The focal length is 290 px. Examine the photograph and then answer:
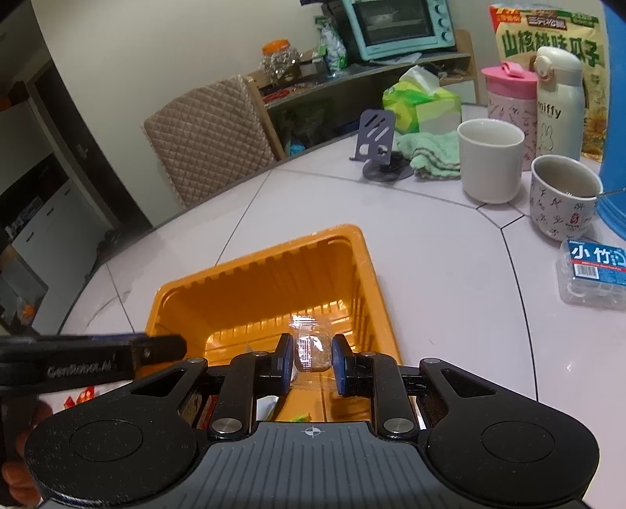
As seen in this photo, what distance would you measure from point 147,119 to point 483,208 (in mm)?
1128

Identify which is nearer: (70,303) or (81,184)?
(70,303)

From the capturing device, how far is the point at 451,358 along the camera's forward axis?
20.9 cm

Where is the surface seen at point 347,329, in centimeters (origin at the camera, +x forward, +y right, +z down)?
(25.5, 3.1, 5.2)

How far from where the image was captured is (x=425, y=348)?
22.3cm

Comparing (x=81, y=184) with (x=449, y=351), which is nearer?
(x=449, y=351)

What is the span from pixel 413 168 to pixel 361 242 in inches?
7.91

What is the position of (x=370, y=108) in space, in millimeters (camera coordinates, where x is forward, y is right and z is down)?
(1241, 283, -783)

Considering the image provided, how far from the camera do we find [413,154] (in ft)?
1.206

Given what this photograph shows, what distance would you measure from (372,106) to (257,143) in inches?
24.37

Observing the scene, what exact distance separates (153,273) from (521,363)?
509 mm

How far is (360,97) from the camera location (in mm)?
1217

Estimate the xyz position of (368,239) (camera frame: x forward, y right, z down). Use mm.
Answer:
(332, 65, -36)

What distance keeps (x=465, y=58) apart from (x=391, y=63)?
38.2 cm

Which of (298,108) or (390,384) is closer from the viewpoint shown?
(390,384)

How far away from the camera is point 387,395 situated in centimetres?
7.0

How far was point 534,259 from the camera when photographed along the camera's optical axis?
235 millimetres

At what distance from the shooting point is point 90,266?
7.233 feet

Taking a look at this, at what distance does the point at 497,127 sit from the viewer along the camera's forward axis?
27.2 cm

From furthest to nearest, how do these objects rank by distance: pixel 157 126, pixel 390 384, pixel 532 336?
pixel 157 126 → pixel 532 336 → pixel 390 384

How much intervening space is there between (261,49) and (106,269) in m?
1.001

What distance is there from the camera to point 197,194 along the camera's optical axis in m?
1.099

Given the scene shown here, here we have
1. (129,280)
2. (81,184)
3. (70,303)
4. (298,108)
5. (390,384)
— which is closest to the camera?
(390,384)
